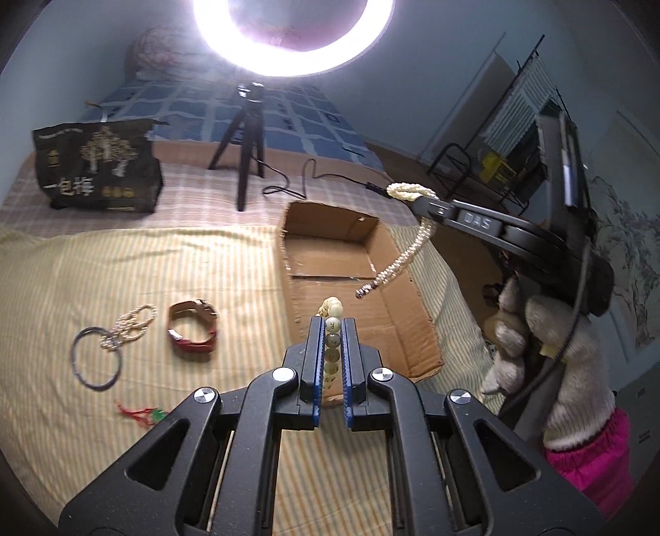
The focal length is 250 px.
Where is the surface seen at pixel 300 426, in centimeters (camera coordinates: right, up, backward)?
(-0.9, -5.0, -6.5)

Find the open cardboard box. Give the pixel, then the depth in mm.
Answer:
(417, 330), 325 mm

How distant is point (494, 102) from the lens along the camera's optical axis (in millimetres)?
1659

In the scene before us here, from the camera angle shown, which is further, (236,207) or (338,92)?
(338,92)

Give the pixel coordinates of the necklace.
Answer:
[402,258]

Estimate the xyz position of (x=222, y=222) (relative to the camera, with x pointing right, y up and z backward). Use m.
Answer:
(-0.162, 0.057, -0.358)

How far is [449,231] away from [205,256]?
1479 millimetres

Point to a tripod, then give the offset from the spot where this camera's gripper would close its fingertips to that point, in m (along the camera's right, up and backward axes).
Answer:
[244, 164], offset (-0.135, 0.185, -0.236)

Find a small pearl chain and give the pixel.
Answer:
(132, 324)

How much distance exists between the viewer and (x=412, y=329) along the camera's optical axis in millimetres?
331

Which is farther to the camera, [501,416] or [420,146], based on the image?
[420,146]

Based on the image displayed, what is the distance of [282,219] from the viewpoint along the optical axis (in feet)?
1.028

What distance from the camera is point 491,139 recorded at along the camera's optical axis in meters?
1.550

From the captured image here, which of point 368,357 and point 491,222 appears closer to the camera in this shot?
point 368,357

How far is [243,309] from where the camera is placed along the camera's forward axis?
11.35 inches

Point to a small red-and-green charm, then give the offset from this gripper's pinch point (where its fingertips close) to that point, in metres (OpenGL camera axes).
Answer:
(142, 414), offset (-0.184, -0.118, -0.033)

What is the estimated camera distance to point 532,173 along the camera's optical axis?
1.816 meters

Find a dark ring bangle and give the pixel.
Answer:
(96, 363)

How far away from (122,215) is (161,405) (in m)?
0.275

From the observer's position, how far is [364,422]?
0.065 m

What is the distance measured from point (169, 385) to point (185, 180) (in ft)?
1.102

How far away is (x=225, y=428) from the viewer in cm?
5.8

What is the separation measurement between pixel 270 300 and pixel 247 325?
0.152 feet
